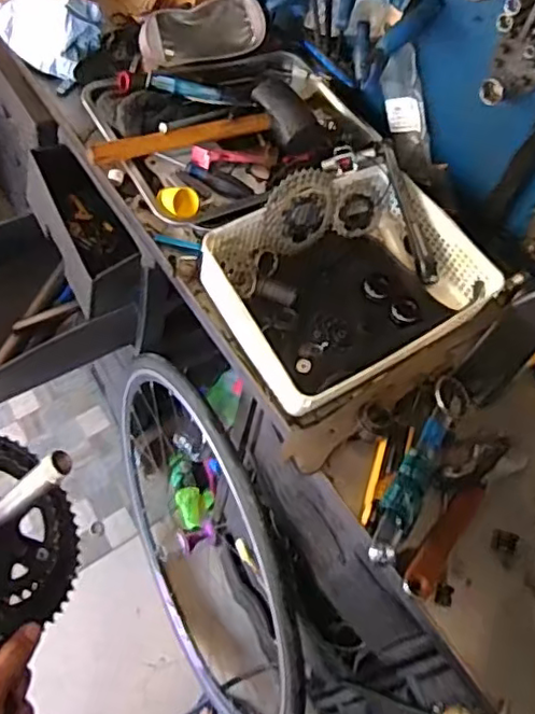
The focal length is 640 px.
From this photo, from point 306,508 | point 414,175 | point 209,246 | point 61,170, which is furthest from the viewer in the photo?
point 61,170

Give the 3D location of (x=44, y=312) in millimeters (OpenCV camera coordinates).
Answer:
(-424, -93, 1180)

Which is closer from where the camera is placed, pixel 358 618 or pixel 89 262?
pixel 358 618

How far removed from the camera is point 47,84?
1002mm

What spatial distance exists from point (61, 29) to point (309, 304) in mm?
613

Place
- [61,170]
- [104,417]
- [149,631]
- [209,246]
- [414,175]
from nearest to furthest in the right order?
[209,246] → [414,175] → [61,170] → [149,631] → [104,417]

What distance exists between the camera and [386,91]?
37.24 inches

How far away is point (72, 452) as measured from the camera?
159.9 centimetres

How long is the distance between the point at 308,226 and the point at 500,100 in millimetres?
291

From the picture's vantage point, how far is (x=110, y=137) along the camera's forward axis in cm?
81.0

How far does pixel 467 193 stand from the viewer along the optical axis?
911 millimetres

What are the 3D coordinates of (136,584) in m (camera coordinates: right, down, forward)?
(-0.293, 0.471, 1.478)

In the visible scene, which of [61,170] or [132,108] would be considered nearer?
[132,108]

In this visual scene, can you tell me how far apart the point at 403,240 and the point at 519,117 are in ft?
0.73

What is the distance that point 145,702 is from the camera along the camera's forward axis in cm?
137.9

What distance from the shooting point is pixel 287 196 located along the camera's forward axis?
811 millimetres

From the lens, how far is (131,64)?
1.02m

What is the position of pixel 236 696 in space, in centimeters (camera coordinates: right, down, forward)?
(-6.6, 60.4, 131.2)

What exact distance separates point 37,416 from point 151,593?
1.670ft

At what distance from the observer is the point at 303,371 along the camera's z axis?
0.81 m

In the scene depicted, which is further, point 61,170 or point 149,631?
point 149,631

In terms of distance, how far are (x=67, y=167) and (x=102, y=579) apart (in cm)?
89.0

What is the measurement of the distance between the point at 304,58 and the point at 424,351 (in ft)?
1.76
